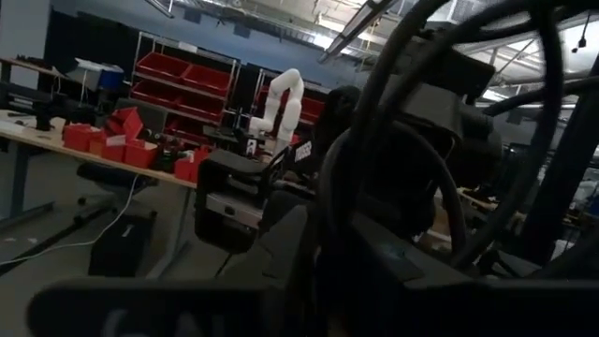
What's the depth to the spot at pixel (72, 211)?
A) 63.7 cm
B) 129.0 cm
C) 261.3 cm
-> C
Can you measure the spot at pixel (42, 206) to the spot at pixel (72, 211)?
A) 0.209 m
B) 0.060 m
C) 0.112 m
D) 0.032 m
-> A
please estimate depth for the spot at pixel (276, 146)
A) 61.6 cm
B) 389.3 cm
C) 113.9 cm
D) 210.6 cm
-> D
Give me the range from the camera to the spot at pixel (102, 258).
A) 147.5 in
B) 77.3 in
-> B
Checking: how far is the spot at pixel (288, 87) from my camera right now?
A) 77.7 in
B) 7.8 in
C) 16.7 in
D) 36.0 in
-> A
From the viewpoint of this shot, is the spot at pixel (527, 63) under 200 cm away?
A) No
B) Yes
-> A
